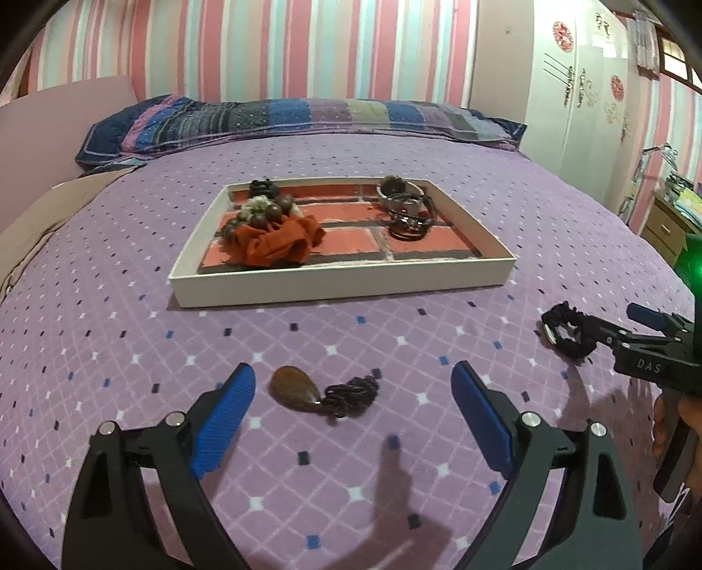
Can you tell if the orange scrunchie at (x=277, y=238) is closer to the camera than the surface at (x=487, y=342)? no
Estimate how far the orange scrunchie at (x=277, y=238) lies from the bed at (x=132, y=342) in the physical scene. The estimated distance from the orange scrunchie at (x=277, y=238) to the bed at (x=132, y=342) is 162 millimetres.
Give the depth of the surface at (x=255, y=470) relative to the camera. Relative to the camera, the surface at (x=255, y=470) sits at a depth of 119 millimetres.
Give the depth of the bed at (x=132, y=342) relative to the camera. The range from the camera to the bed at (x=132, y=342) is 171 millimetres.
